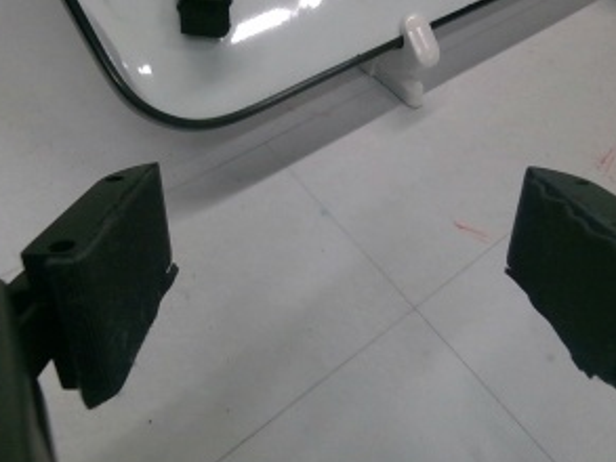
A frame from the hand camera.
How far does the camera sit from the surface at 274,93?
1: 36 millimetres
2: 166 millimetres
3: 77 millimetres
2: 166 millimetres
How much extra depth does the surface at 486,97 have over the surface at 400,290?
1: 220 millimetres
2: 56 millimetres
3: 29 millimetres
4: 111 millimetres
2: 56 millimetres
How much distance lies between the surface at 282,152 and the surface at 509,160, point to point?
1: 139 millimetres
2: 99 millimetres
2: 99 millimetres
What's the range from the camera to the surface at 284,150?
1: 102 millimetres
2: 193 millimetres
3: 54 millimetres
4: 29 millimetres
2: 193 millimetres
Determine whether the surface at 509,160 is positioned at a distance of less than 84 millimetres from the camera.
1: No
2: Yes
1: No
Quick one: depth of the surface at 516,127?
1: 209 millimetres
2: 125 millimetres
1: 209 millimetres
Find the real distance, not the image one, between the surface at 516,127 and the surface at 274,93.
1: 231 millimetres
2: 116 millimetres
2: 116 millimetres
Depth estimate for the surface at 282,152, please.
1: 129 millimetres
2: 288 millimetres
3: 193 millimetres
3: 193 millimetres
